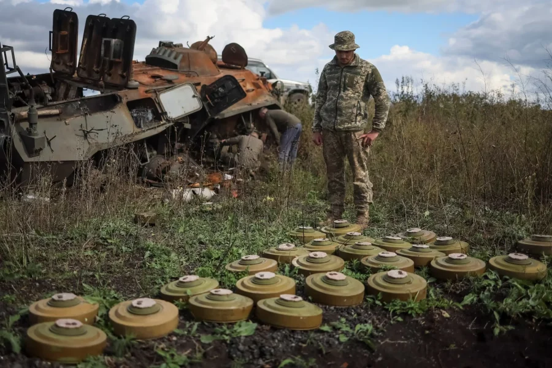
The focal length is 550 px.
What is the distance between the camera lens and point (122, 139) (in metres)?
7.25

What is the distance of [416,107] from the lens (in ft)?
35.7

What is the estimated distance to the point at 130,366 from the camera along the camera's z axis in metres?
2.87

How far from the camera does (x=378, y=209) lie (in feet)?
22.8

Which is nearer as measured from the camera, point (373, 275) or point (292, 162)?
point (373, 275)

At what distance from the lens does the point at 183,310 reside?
3.63 meters

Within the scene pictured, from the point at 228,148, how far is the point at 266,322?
617cm

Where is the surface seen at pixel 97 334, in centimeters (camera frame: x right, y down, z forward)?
(-97, 82, 302)

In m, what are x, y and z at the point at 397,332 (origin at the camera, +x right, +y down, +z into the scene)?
(0.77, 0.94, 3.50)

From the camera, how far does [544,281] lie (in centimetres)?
418

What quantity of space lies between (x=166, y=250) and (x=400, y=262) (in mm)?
2042

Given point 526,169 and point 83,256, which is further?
point 526,169

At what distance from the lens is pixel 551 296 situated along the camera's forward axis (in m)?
3.86

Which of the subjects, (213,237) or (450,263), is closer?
(450,263)

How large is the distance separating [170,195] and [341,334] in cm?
343

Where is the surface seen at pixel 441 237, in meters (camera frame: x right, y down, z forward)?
(1.58, 0.51, 5.29)

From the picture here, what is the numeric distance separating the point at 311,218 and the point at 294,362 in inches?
144

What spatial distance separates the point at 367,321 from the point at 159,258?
198 cm

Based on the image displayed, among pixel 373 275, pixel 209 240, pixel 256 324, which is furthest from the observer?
pixel 209 240

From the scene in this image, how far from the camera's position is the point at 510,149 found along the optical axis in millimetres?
6730

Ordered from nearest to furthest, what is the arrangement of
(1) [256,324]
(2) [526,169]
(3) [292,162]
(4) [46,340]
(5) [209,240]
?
(4) [46,340]
(1) [256,324]
(5) [209,240]
(2) [526,169]
(3) [292,162]

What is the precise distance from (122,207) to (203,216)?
903 mm

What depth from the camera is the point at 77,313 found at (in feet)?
10.6
